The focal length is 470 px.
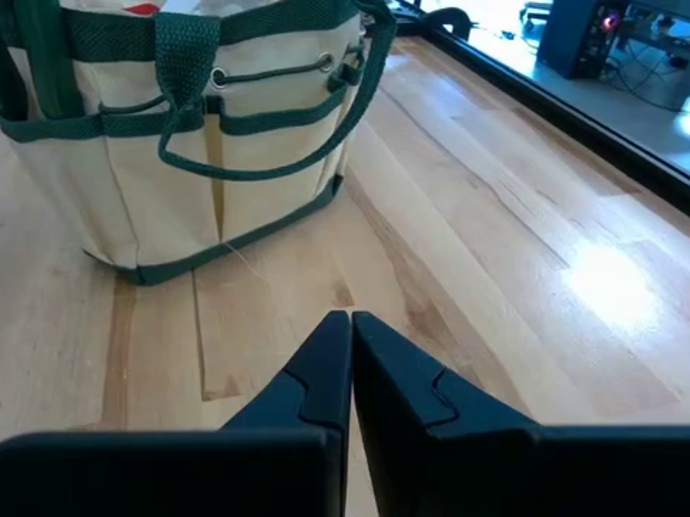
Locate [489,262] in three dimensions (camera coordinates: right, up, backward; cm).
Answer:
(9.0, -0.2, -30.1)

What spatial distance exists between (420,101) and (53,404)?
17.22 inches

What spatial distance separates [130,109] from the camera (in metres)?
0.18

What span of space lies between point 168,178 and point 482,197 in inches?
9.30

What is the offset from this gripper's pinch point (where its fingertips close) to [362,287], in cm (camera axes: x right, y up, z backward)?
(0.7, 0.1, -16.4)

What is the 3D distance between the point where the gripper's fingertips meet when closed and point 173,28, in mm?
131

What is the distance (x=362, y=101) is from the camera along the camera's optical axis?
0.24 meters

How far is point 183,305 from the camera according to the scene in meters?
0.25

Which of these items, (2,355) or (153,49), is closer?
(153,49)

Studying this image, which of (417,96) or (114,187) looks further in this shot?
(417,96)

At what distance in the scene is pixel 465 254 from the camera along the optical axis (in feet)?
1.00

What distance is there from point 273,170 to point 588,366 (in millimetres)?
189

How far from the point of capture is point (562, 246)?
1.050 ft

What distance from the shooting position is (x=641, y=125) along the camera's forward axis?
2.70 meters

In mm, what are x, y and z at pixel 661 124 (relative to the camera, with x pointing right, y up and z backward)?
(1787, 761, -2733)

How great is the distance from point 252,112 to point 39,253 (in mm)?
169

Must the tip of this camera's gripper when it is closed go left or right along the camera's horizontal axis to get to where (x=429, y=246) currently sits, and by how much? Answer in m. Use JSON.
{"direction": "right", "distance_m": 0.051}

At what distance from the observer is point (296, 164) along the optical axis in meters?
0.25

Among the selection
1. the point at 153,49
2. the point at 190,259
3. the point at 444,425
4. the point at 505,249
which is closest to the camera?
the point at 444,425

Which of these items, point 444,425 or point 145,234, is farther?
point 145,234

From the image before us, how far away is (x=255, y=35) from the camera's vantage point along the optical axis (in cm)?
19.1

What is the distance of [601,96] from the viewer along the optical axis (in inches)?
118.08

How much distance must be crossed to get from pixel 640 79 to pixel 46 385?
3.80 m

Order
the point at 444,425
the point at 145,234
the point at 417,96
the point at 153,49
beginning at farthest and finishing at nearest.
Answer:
the point at 417,96 > the point at 145,234 > the point at 153,49 > the point at 444,425

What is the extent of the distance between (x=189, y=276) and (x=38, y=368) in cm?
8.9

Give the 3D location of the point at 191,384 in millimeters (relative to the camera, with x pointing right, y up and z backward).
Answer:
(-71, -59, -213)

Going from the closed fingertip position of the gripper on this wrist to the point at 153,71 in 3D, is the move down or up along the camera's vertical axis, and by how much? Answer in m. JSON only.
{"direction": "up", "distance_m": 0.091}
